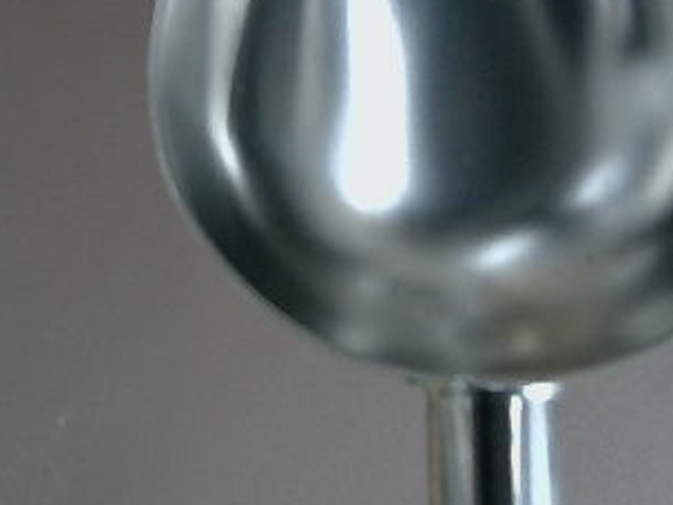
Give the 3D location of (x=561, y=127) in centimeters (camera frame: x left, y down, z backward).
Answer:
(-3.4, -1.9, -15.3)

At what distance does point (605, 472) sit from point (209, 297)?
0.169 metres

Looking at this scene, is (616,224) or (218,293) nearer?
(616,224)

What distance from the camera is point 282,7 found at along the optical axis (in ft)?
0.510

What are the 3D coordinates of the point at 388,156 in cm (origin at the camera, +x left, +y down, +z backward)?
(-0.8, -1.4, -15.1)

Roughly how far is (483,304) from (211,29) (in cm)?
6.0

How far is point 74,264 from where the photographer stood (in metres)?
0.384

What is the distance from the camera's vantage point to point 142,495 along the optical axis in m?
0.398

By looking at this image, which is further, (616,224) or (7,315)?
(7,315)

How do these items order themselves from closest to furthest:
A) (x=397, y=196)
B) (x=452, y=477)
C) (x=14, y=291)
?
1. (x=452, y=477)
2. (x=397, y=196)
3. (x=14, y=291)

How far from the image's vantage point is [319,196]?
154 millimetres

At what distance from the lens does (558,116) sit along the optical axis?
0.503ft

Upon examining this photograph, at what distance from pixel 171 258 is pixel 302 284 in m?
0.233

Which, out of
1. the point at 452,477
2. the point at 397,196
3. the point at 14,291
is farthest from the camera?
the point at 14,291

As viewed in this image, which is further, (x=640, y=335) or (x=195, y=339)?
(x=195, y=339)

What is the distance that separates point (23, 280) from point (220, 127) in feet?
0.808

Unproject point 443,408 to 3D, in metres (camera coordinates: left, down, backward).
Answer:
(-0.013, 0.018, -0.120)

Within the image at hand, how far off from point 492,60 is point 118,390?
0.896 ft

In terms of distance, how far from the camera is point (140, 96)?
375 mm

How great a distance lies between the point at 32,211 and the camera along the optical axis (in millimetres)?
380

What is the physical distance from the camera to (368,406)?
0.397m

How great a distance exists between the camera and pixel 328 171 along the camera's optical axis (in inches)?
6.03
